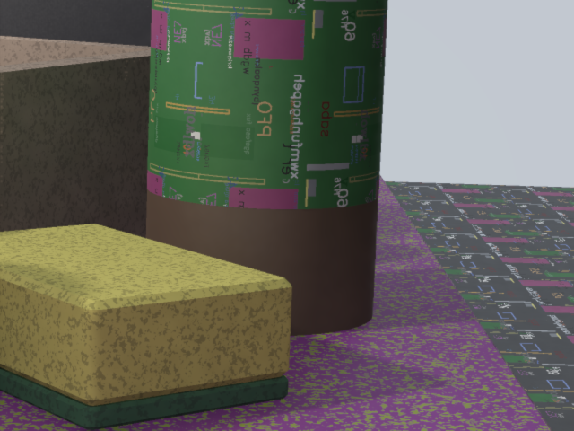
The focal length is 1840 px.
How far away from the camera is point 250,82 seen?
562 mm

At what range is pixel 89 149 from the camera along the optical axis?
0.66m

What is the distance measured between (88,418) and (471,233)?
3961 millimetres

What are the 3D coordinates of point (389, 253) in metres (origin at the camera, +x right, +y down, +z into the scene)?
(0.040, 0.015, 0.724)

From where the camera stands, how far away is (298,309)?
0.57 meters

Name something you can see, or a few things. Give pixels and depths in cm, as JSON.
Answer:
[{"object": "sponge", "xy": [135, 328], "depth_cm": 46.5}]

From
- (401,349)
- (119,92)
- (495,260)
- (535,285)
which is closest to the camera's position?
(401,349)

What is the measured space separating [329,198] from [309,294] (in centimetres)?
3.0

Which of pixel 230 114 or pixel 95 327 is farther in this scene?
pixel 230 114

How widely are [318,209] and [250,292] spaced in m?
0.09

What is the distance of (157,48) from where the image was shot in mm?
583

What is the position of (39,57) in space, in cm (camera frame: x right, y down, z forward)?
(-10.1, -6.4, 75.1)

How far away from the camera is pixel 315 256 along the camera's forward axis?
0.57 m

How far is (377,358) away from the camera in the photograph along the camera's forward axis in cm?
55.0

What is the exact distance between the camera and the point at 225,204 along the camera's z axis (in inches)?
22.40

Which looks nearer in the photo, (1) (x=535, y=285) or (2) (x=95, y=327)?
(2) (x=95, y=327)

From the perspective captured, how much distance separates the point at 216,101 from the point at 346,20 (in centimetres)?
4.7

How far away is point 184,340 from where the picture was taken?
18.70 inches
